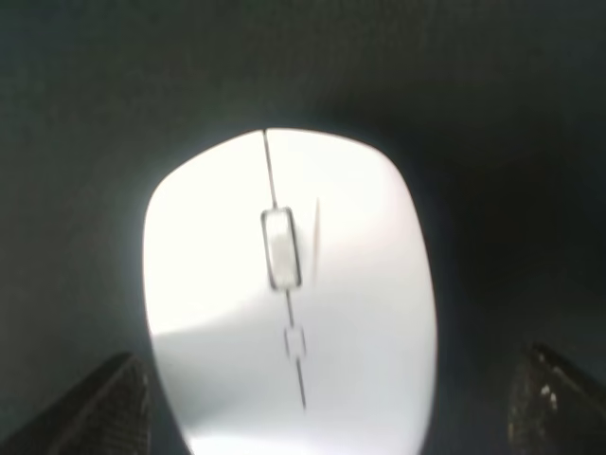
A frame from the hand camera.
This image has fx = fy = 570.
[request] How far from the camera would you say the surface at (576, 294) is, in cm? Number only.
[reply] 14.9
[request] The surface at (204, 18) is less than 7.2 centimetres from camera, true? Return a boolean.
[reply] false
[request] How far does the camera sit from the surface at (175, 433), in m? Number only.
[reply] 0.155
